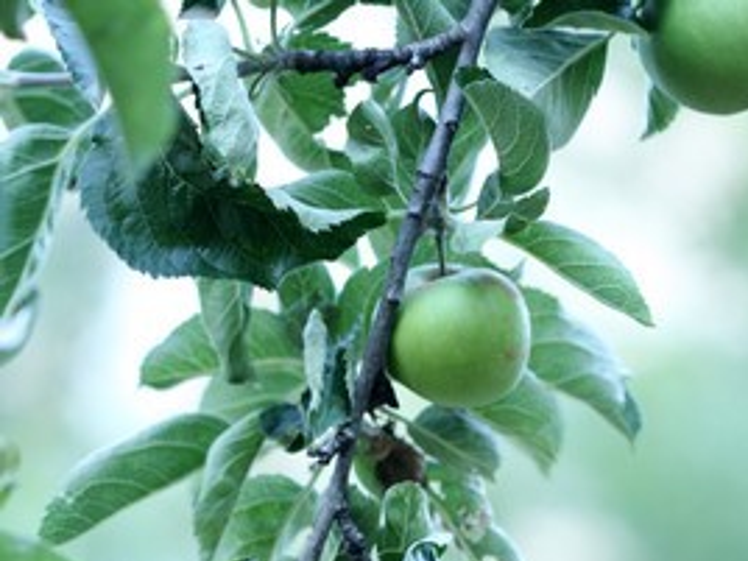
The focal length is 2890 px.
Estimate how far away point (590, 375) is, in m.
1.133
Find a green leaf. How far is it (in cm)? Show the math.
Pixel: (196, 216)
Endpoints: (79, 180), (336, 258)
Apparent size = √((336 − 79)² + (258 − 180)²) = 269 px
True size ≈ 8.8 cm
Depth = focal length × true size / apparent size = 2890 × 8.8 / 269 = 94.5 cm
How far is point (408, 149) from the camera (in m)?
1.044
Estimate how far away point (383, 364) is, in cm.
102.3
